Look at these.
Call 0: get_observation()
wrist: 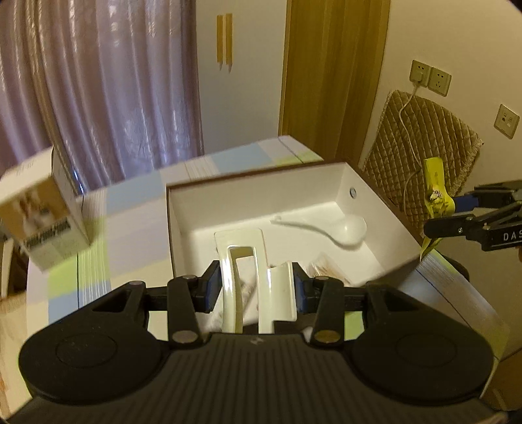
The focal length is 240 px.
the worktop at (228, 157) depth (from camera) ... 65.4 cm
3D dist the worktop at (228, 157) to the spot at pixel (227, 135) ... 54.3 cm
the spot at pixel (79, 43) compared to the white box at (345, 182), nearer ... the white box at (345, 182)
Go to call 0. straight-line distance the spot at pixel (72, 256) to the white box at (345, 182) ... 57.6 cm
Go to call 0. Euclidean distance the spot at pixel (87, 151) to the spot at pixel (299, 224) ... 132.1 cm
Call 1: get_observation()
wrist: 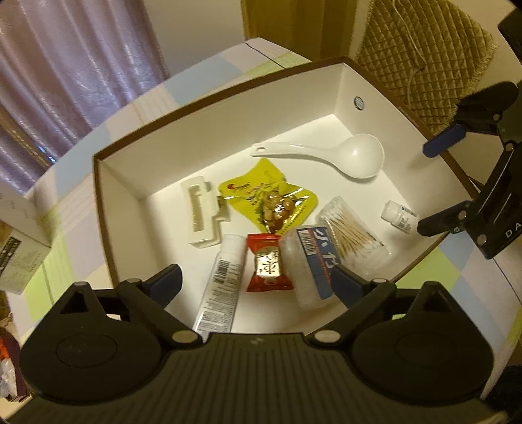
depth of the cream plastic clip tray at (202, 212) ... 28.4 cm
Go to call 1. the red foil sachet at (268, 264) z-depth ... 25.2 cm
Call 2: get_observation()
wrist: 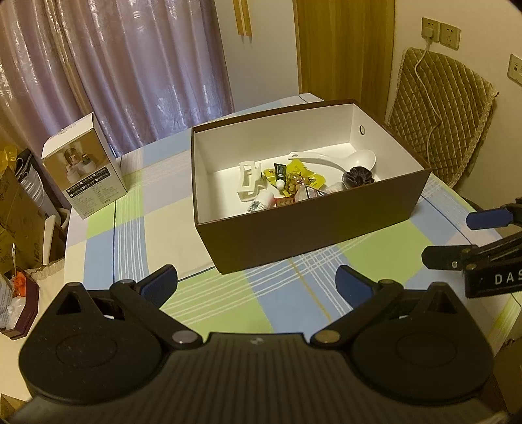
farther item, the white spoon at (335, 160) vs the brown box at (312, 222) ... the white spoon
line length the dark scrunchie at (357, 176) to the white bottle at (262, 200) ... 17.6 cm
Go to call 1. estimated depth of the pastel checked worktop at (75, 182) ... 35.4 cm
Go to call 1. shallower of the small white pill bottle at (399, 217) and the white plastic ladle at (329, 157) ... the small white pill bottle
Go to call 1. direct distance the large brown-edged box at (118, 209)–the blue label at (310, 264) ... 21.2 cm
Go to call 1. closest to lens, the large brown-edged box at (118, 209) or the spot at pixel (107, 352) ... the spot at pixel (107, 352)
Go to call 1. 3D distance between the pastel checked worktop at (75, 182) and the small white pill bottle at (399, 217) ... 52.3 cm
